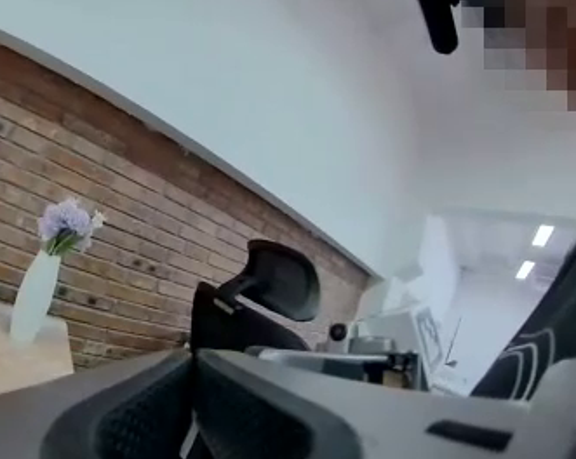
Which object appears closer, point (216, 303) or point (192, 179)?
point (216, 303)

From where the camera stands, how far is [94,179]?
676mm

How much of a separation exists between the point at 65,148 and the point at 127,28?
0.436m

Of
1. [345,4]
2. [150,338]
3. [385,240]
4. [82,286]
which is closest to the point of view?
[82,286]

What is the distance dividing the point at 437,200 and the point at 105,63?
9.394ft

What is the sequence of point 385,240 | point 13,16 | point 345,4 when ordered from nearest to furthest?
1. point 13,16
2. point 345,4
3. point 385,240

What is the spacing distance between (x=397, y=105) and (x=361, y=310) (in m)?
1.725

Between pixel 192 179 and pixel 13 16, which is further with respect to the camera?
pixel 192 179

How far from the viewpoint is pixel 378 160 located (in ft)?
6.263

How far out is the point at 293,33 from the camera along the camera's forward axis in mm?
1150

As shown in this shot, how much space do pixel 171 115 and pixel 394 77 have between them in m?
2.119

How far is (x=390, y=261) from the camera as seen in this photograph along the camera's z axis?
2.339 m

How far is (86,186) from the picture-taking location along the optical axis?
2.150 ft

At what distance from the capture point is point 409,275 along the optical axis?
2.408 metres

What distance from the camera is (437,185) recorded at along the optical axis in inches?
103.00

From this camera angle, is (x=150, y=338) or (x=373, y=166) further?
(x=373, y=166)

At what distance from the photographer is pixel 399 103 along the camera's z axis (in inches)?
87.49

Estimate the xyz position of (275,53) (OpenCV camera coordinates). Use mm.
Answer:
(-9, -786, 1068)

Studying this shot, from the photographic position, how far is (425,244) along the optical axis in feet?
7.936

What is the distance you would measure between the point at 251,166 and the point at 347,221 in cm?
81.9

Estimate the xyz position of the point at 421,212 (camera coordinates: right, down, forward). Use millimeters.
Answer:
(1372, -158, 2751)

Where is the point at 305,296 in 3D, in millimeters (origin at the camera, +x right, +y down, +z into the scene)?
(50, 176, 711)

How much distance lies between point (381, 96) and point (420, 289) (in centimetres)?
177.9
